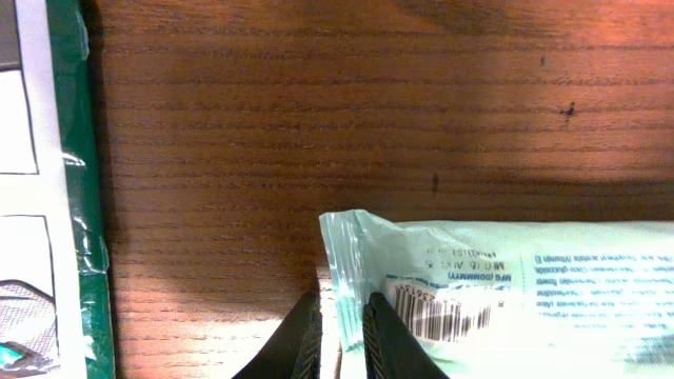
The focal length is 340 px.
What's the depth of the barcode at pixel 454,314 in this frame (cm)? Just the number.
8.8
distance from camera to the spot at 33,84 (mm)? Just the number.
66
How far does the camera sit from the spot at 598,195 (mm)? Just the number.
95
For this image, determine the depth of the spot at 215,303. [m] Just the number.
0.093
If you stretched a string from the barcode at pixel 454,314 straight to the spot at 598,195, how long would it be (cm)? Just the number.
5.3
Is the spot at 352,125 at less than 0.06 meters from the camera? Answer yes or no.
No.
